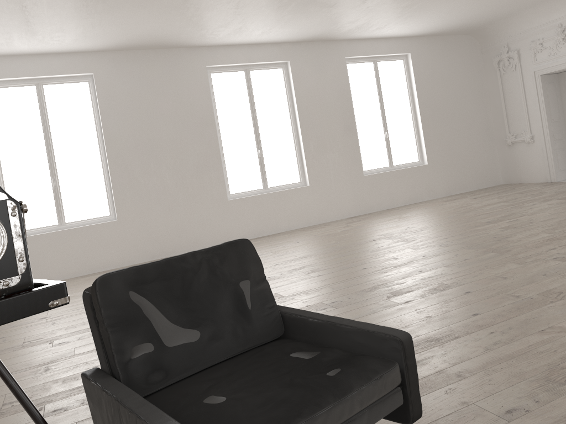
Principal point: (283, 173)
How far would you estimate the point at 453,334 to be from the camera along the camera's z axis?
3269 millimetres

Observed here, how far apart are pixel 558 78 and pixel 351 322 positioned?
36.8 ft

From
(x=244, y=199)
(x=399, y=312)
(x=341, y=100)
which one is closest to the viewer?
(x=399, y=312)

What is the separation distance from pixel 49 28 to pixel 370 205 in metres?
7.01

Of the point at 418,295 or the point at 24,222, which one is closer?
the point at 24,222

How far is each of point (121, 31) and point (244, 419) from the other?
7.32m

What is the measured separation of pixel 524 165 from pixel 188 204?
7.96m

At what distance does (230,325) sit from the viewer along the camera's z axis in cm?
219

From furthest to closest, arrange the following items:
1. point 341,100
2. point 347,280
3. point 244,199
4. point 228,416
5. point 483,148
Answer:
point 483,148 → point 341,100 → point 244,199 → point 347,280 → point 228,416

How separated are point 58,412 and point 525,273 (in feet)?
12.7

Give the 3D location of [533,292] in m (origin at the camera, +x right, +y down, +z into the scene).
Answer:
(1.97, 0.94, 3.85)

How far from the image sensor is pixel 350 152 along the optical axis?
10.6 meters

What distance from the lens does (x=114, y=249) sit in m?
8.56

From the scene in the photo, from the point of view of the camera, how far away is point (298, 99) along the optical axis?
1015 centimetres

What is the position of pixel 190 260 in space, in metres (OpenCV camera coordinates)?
(-0.42, 0.40, 2.24)

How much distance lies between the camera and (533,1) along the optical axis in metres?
9.97

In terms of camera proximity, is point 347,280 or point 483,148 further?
point 483,148

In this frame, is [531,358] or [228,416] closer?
[228,416]

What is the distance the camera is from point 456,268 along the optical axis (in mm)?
4946

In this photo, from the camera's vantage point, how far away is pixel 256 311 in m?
2.29

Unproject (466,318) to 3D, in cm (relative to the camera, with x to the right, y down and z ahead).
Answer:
(132, 105, 352)

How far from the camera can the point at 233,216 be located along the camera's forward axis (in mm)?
9453

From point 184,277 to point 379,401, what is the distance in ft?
3.16
